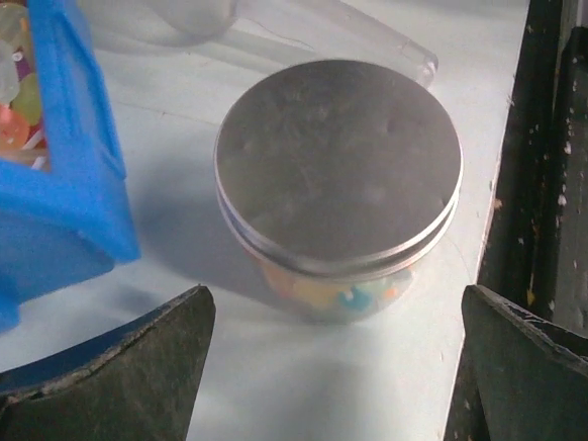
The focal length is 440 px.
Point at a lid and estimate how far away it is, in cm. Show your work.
Position in the image: (339, 146)
Endpoints: (217, 177), (461, 155)
Apparent size = sqrt((461 - 217)^2 + (177 - 155)^2) = 245 px
Actual size: about 7.9 cm
Distance from the camera = focal length * actual size / apparent size = 440 * 7.9 / 245 = 14.2 cm
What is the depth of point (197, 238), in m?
0.20
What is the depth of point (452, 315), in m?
0.18
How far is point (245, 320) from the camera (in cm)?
18.4
